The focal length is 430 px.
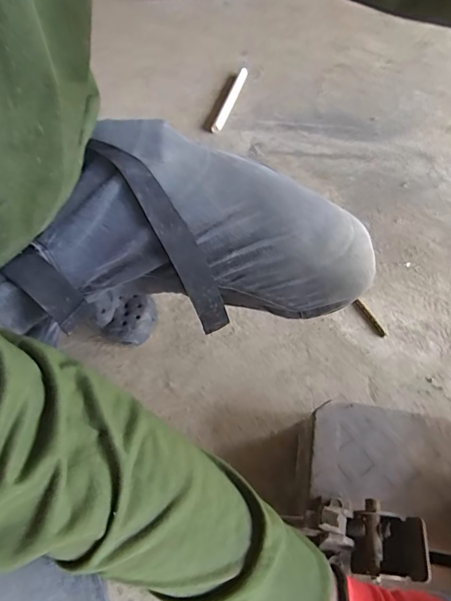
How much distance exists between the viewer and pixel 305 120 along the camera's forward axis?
1099 millimetres

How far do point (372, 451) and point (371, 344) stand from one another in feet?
0.722

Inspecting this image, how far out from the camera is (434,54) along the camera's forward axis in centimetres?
133.7

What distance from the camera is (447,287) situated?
76.3 centimetres

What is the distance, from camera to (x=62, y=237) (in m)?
0.362

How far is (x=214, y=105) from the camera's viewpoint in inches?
45.11

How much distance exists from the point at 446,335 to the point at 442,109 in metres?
0.768

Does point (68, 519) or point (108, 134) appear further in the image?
point (108, 134)

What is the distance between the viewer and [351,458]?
0.508m

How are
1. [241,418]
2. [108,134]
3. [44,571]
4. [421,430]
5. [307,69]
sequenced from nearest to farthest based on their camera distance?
[44,571] < [108,134] < [421,430] < [241,418] < [307,69]

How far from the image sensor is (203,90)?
1.221m

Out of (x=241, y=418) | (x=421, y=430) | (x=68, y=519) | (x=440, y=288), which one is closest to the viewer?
(x=68, y=519)

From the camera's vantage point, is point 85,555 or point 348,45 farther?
point 348,45

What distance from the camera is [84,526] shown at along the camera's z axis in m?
0.214

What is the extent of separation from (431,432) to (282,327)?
271mm

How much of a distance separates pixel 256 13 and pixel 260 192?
1.533 meters

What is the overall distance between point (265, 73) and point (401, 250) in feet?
2.549

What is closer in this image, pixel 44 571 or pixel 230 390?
pixel 44 571

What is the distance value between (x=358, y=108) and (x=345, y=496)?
1.043m

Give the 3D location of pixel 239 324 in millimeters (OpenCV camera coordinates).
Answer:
(24, 41, 716)

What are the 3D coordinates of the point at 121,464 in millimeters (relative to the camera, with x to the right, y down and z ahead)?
(-57, 89, 231)

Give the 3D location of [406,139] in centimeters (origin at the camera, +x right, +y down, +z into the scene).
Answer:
(45.2, -40.2, 106.6)

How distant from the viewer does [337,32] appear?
1.462 m
